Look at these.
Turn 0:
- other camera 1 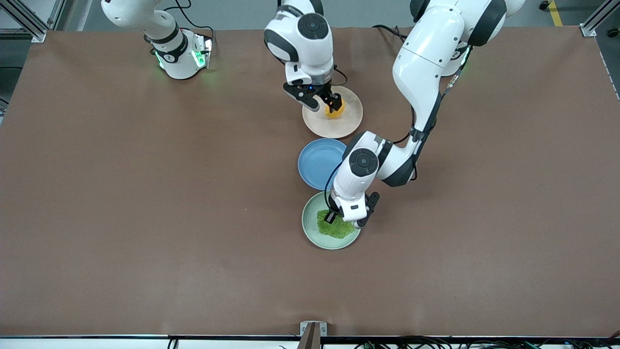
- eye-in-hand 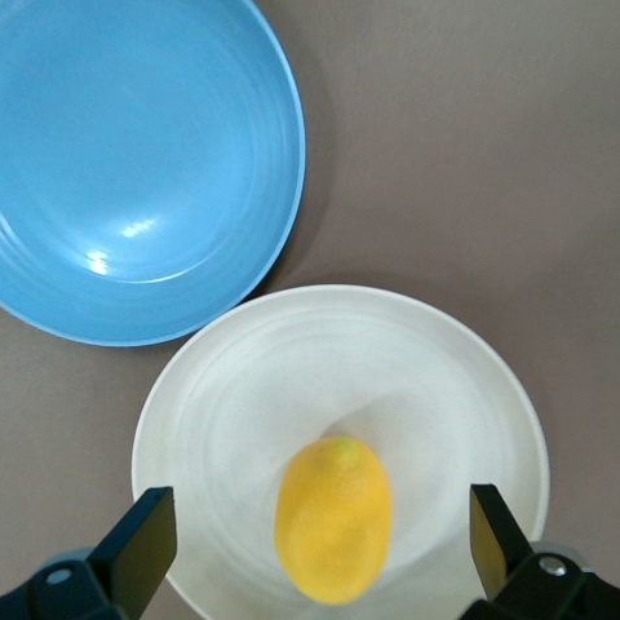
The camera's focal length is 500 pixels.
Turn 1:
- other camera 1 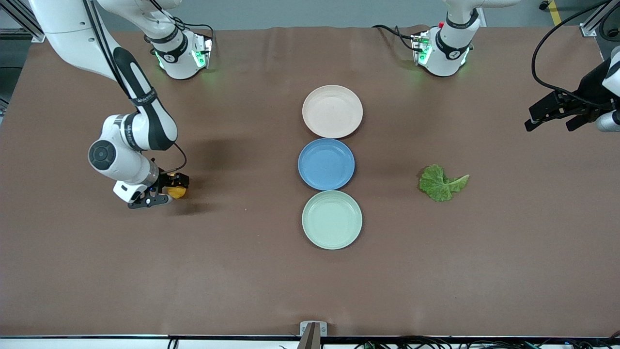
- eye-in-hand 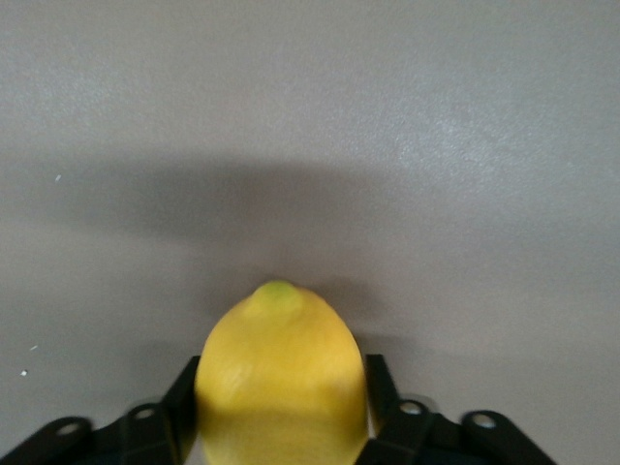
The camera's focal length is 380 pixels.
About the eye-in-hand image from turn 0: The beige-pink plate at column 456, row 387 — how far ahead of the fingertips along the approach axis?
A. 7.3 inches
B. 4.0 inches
B
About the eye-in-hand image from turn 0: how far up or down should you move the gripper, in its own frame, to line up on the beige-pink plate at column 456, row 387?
0.3 inches up.
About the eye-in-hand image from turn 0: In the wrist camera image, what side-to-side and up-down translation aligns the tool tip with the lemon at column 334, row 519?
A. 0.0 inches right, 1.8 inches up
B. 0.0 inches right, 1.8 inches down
B
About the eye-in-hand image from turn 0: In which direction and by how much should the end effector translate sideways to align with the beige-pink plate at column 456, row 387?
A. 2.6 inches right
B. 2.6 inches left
A
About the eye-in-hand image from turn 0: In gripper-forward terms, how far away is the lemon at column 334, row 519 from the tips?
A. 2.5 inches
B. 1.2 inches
A
